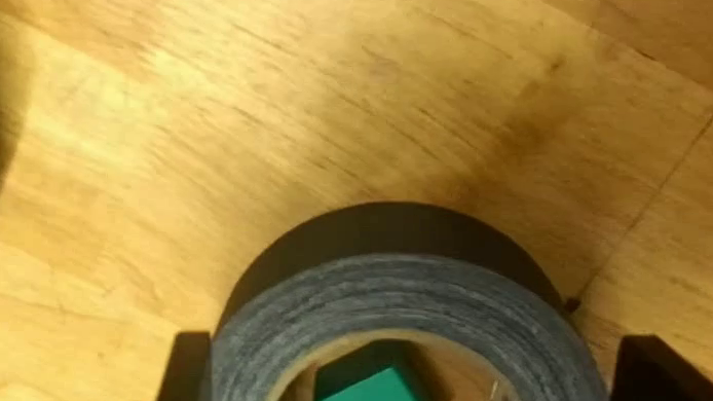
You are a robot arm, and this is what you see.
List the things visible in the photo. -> A roll of dark tape, a green object inside the roll, a wooden surface and the dark gripper fingers are visible.
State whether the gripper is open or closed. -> The gripper is open, with its two dark fingers spread apart.
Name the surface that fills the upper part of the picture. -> A light brown wooden surface
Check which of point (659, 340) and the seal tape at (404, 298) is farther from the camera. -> seal tape at (404, 298)
